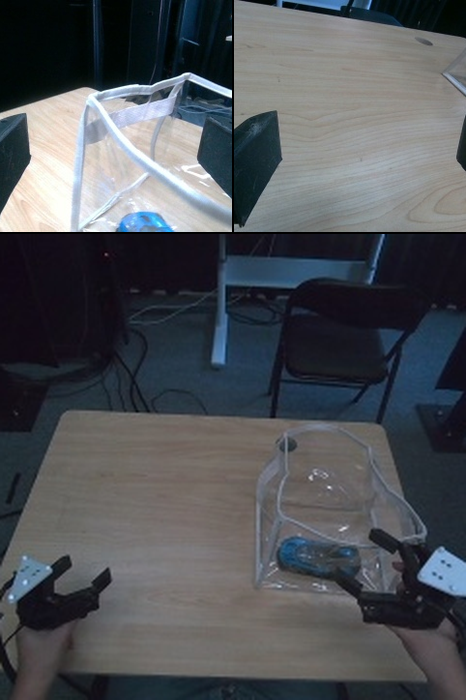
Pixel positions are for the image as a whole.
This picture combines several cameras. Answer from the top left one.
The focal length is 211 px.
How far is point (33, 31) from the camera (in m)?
1.330
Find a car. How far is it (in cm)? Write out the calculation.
Pixel: (141, 222)
Edge pixels: (120, 221), (165, 221)
Apparent size = 165 − 120 = 45 px
True size ≈ 6.3 cm
Distance = focal length × true size / apparent size = 211 × 6.3 / 45 = 29.5 cm
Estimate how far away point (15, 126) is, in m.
0.085
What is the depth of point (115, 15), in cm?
159.2
